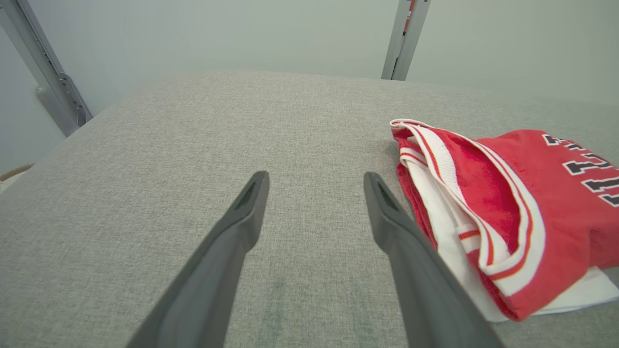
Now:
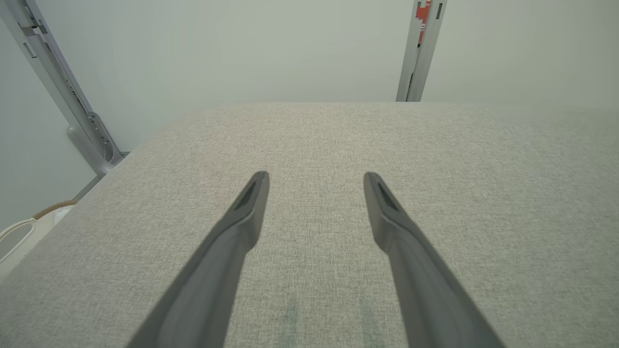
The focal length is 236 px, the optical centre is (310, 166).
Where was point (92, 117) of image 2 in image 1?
[63, 79]
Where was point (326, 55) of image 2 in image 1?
[313, 32]
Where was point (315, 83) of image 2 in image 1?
[300, 60]
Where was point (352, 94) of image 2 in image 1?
[337, 74]
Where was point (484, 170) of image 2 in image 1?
hidden
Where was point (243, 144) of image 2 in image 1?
[221, 106]
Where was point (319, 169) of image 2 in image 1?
[295, 133]
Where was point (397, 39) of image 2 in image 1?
[384, 22]
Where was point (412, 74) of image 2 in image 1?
[396, 59]
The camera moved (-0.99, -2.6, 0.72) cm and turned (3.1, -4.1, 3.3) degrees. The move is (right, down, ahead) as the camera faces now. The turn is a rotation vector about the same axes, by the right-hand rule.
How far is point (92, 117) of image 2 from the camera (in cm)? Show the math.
Match in image 1: (63, 79)
Lens distortion: too large to triangulate
Estimated depth ≈ 73.6 cm
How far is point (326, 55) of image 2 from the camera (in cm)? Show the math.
Match in image 1: (313, 32)
Lens distortion: small
Corrected for the turn = (313, 32) rotated by (-3.1, 4.1, -3.3) degrees = (322, 48)
Disparity in y = 48 − 55 = -7 px, too small to triangulate
Estimated depth ≈ 63.2 cm
